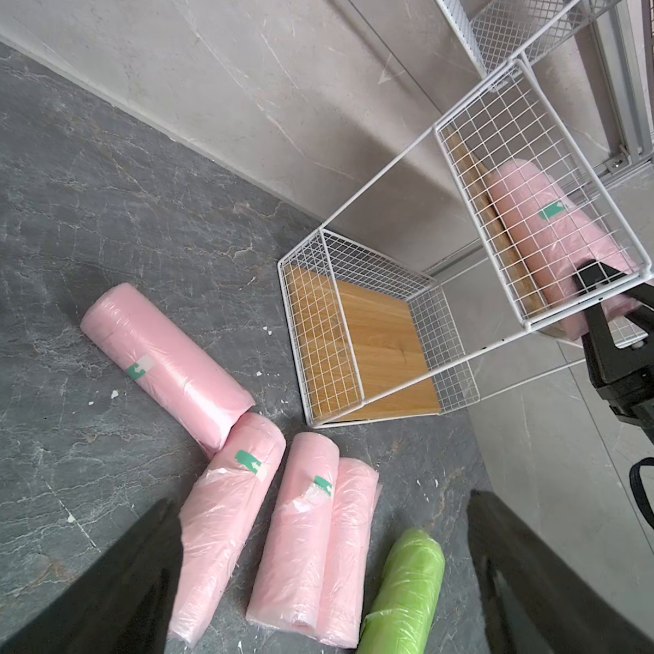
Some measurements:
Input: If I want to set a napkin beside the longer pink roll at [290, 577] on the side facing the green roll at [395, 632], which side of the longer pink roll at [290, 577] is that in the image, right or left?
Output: Right.
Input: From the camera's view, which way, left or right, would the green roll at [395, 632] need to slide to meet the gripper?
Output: Left.
